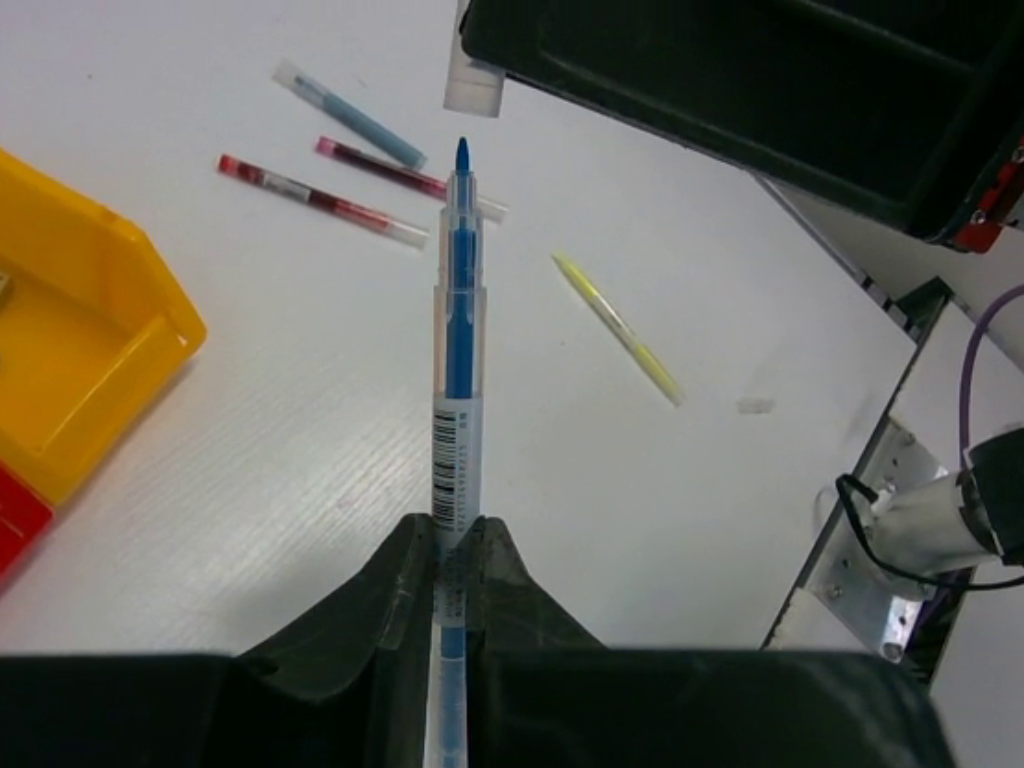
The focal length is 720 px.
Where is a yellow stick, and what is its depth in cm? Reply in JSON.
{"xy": [617, 331], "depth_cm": 53.3}
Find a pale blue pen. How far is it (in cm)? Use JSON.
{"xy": [345, 113], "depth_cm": 50.5}
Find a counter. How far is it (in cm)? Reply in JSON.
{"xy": [292, 444], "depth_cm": 40.9}
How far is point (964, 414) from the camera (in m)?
0.651
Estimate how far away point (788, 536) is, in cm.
52.5
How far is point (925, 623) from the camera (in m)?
0.543
